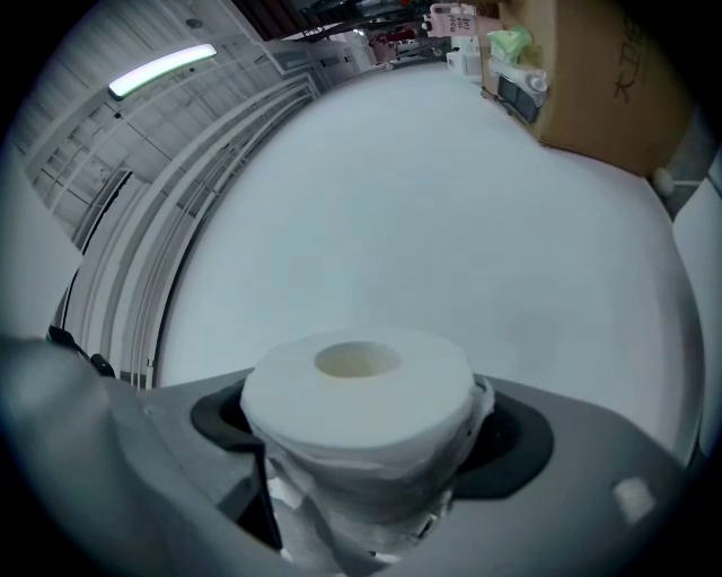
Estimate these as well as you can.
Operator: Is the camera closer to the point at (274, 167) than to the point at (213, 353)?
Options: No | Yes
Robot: No
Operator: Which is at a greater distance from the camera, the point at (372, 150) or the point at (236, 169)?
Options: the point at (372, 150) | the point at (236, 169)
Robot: the point at (236, 169)
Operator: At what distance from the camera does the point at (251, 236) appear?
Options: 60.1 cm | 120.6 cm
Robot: 60.1 cm
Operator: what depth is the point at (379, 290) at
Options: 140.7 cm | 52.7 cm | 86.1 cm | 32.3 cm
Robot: 32.3 cm
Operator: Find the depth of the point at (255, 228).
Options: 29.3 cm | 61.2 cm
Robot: 61.2 cm
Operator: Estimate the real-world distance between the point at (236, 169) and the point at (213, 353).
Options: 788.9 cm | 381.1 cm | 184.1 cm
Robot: 184.1 cm
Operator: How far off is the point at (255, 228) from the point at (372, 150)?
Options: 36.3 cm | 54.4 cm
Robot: 54.4 cm
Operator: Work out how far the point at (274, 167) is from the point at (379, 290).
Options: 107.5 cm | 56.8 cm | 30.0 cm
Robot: 107.5 cm
